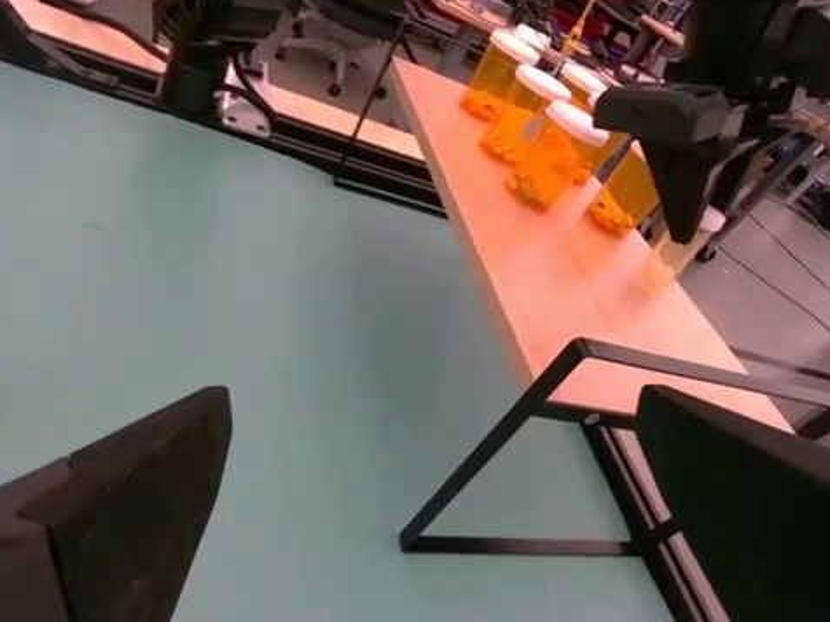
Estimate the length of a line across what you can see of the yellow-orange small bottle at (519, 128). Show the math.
True span ≈ 7.0 cm
Endpoints: (502, 161), (547, 75)
Apparent span = √((547 - 502)² + (161 - 75)²) = 97 px
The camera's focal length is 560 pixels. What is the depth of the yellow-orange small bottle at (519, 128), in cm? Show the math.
Distance = focal length · true span / apparent span = 560 · 7.0 / 97 = 40.4 cm
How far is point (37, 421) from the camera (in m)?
0.294
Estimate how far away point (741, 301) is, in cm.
339.6
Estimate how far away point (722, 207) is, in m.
0.359
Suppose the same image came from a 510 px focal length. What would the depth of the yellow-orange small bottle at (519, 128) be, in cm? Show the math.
Distance = focal length · true span / apparent span = 510 · 7.0 / 97 = 36.8 cm
